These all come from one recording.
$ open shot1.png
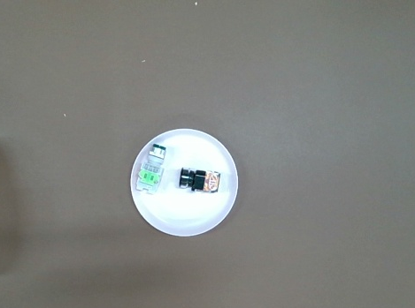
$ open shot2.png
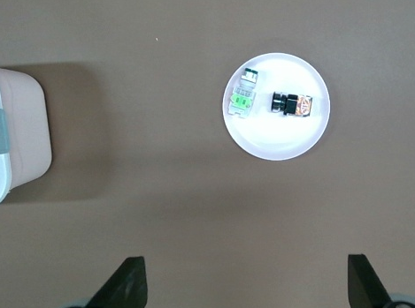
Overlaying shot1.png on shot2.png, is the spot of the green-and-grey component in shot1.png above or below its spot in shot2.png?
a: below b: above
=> a
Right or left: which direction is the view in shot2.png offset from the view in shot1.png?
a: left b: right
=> a
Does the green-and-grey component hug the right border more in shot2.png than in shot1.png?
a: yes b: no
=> a
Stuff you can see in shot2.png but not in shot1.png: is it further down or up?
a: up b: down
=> b
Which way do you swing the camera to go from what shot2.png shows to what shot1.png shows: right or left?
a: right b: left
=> a
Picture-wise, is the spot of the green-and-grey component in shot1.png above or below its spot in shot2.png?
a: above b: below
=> b
